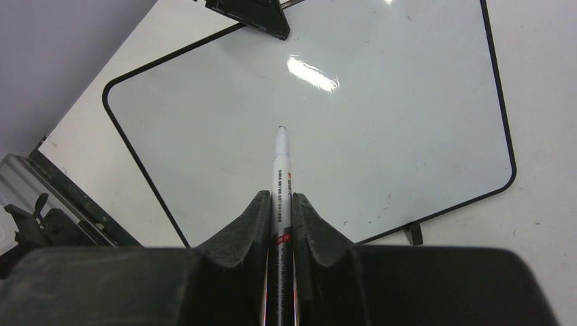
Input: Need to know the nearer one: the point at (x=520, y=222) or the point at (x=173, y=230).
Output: point at (x=520, y=222)
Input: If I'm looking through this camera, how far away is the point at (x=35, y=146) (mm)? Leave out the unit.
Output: 628
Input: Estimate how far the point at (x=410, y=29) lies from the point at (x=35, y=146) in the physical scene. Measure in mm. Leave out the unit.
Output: 752
